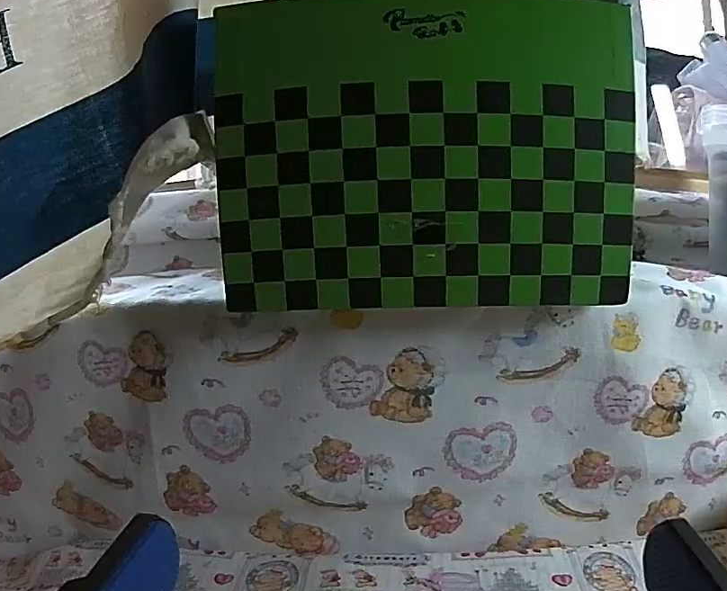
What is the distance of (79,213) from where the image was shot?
256 millimetres

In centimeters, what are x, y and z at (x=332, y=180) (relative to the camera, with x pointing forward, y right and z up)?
(21.9, -1.3, 4.6)

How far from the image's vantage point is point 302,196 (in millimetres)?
222

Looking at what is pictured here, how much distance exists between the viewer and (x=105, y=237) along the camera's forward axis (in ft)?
0.866

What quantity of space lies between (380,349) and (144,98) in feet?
0.547

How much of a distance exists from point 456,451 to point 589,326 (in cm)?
9.0

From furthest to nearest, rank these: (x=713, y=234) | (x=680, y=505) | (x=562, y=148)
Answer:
1. (x=713, y=234)
2. (x=680, y=505)
3. (x=562, y=148)

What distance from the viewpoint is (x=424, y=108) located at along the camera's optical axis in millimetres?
210

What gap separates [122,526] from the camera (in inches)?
11.30

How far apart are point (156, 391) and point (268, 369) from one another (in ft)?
0.209

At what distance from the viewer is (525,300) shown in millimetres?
226

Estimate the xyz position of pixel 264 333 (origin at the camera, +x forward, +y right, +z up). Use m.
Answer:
(0.259, -0.047, -0.017)

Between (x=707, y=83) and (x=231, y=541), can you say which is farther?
(x=707, y=83)

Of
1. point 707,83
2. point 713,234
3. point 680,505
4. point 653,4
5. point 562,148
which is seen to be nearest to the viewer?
point 562,148

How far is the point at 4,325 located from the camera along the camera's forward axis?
9.87 inches

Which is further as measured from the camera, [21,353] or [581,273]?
[21,353]

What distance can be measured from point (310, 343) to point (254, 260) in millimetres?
51

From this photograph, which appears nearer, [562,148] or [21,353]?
[562,148]

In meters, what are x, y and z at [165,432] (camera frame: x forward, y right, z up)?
(0.273, -0.106, -0.070)

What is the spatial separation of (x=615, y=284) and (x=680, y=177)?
0.749 ft

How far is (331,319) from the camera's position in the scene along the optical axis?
25.5 cm

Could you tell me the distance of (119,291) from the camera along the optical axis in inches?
11.69

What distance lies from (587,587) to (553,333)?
131 millimetres
